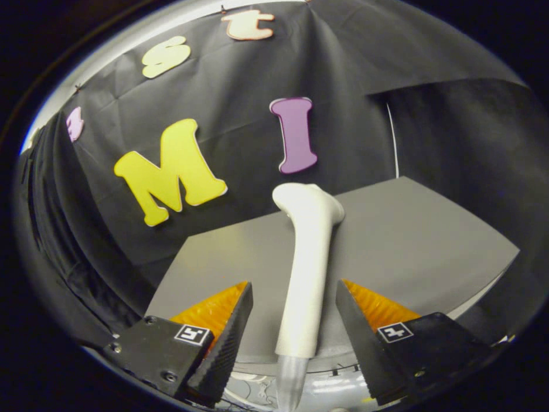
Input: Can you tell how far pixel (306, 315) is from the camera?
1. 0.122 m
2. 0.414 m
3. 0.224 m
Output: 1. 0.122 m
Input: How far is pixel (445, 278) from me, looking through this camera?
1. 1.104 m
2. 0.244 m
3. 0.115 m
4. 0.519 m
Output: 3. 0.115 m
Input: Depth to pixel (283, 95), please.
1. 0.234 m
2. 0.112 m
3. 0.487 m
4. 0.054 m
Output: 3. 0.487 m
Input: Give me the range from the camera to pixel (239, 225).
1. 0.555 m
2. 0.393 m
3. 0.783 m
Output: 2. 0.393 m
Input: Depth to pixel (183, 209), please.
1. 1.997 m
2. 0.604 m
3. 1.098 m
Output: 2. 0.604 m
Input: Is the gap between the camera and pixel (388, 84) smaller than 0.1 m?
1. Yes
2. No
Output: 2. No
